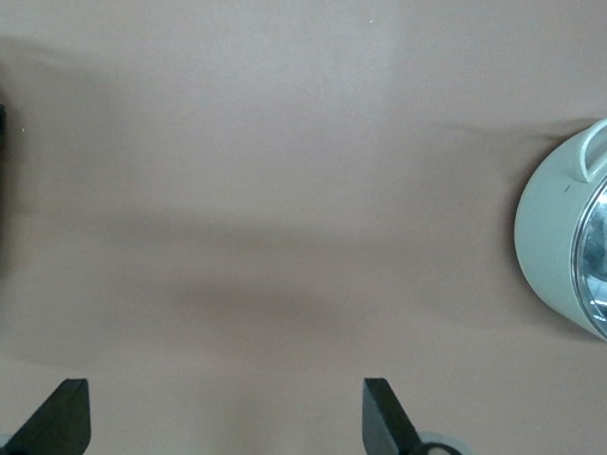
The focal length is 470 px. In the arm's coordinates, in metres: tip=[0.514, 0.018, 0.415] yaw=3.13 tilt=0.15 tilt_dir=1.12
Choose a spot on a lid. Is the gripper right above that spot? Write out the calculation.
Lid: at (605, 243)
Where the gripper would land: (269, 189)
Offset right in the image ≈ 0.324 m
Offset up in the image ≈ -0.032 m
Image right, in the arm's axes = (cos(yaw), sin(yaw)) = (cos(3.13), sin(3.13)) = (-1.000, 0.012)
Image up, in the arm's axes = (-sin(yaw), cos(yaw)) = (-0.012, -1.000)
Move = offset right * image right + offset up * image up = 0.324 * (-1.000, 0.012) + (-0.032) * (-0.012, -1.000) = (-0.324, 0.036) m
Goal = tip + move = (0.514, 0.018) + (-0.324, 0.036) = (0.190, 0.054) m
Distance to move = sqrt((-0.324)^2 + 0.036^2) = 0.326 m
Lined up (within 0.02 m)? 0.326 >= 0.02, so no
